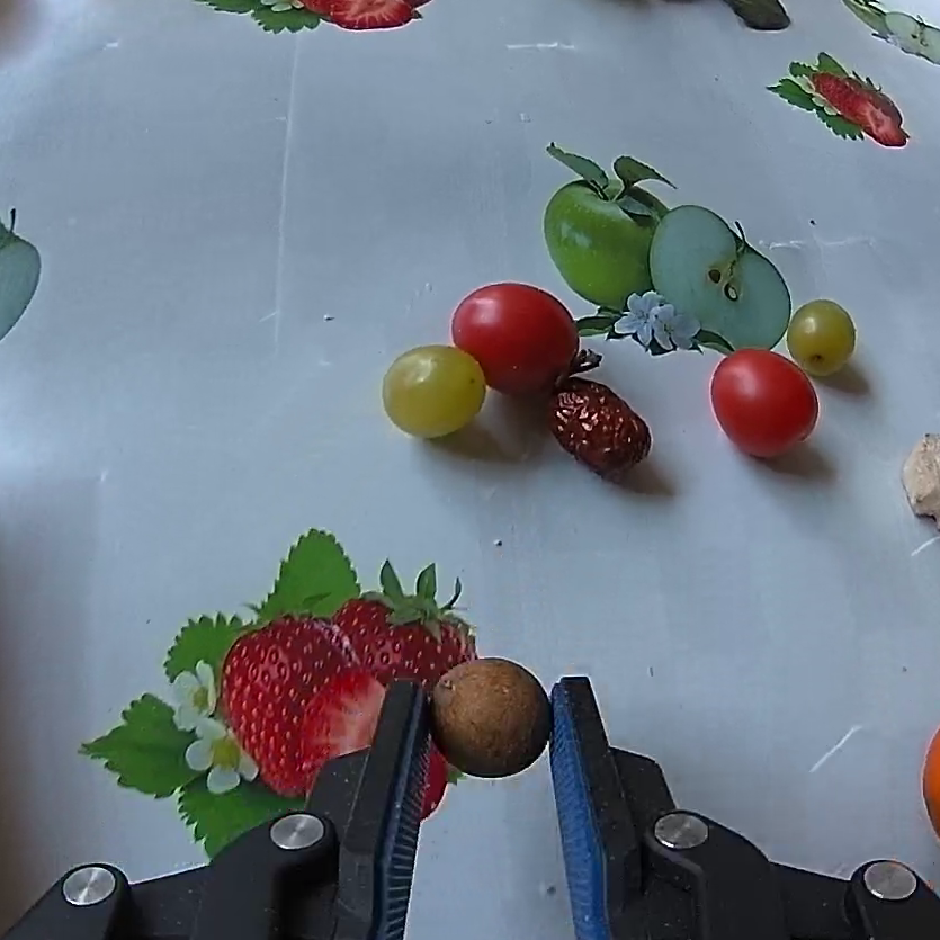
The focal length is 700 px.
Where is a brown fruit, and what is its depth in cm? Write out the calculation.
Position in the image: (490, 719)
Edge pixels: (488, 657), (494, 778)
Span in the image = √((494 - 488)² + (778 - 657)²) = 121 px
True span ≈ 2.0 cm
Distance from the camera = focal length · true span / span in the image = 700 · 2.0 / 121 = 11.6 cm
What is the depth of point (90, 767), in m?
0.135
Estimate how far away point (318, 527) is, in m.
0.167
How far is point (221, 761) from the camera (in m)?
0.142
